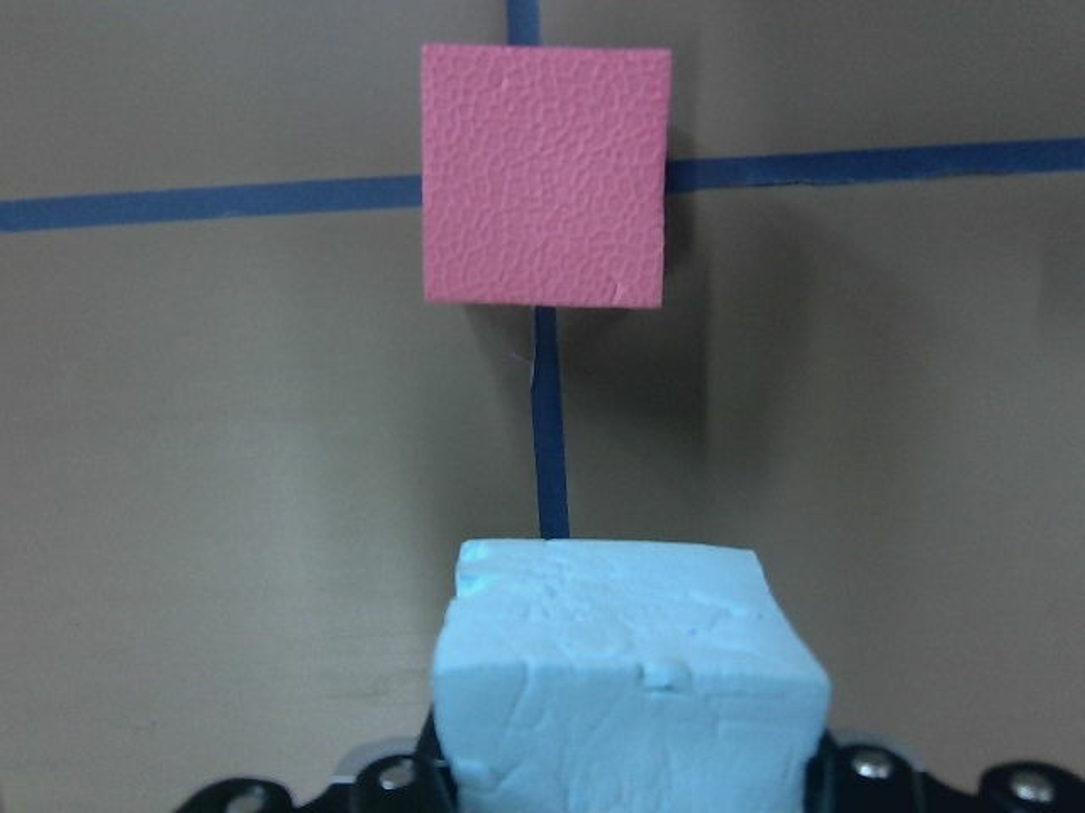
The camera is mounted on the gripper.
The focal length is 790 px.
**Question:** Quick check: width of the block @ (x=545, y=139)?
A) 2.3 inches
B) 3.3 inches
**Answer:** A

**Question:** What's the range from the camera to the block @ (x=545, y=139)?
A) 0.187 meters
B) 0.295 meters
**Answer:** A

